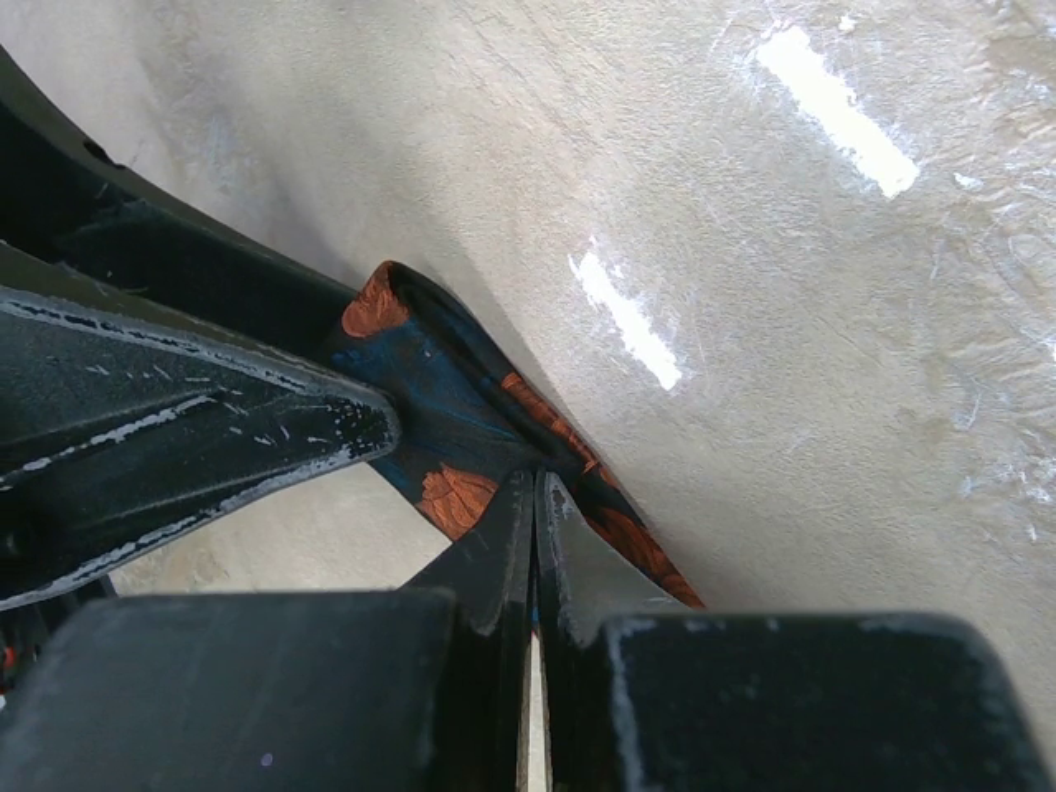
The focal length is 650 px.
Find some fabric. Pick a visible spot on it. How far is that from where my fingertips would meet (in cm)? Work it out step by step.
Where the fingertips would meet: at (535, 484), depth ≈ 14.9 cm
Fabric: at (479, 424), depth ≈ 14.4 cm
Ahead = object depth − fingertip depth = 14.4 − 14.9 = -0.5 cm
Right of the fingertips ≈ -1.2 cm
Down from the fingertips ≈ -1.4 cm
Total distance = √(ahead² + right² + down²) = √((-0.5)² + (-1.2)² + (-1.4)²) = 1.9 cm
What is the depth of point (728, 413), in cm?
13.6
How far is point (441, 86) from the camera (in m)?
0.163
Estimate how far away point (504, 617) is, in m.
0.072
